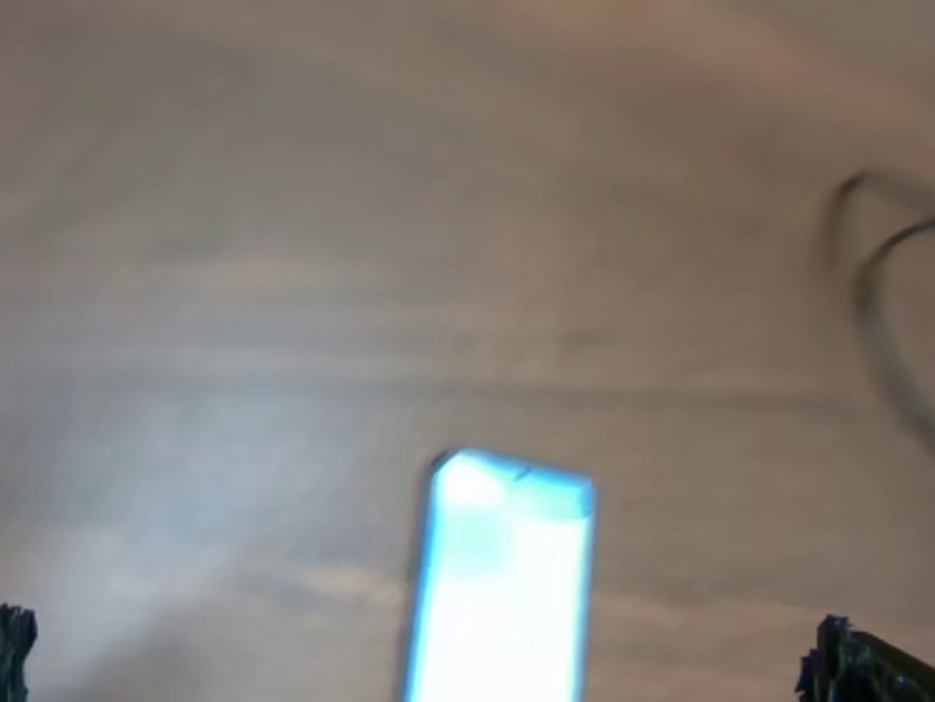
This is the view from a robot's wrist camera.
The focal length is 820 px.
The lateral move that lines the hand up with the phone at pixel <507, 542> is 0.031 m to the right.
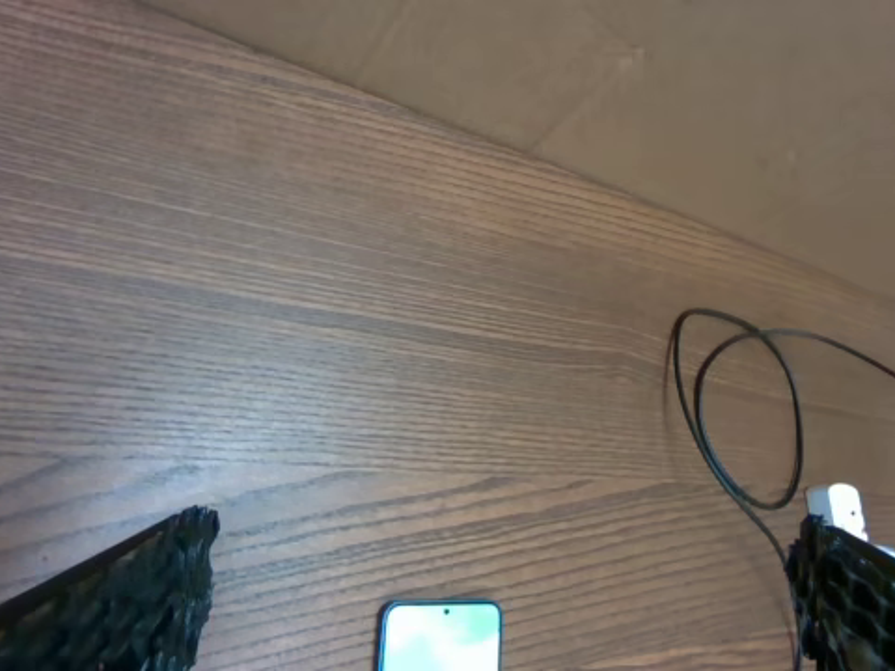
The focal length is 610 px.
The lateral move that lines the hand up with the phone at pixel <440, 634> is 0.041 m to the left.
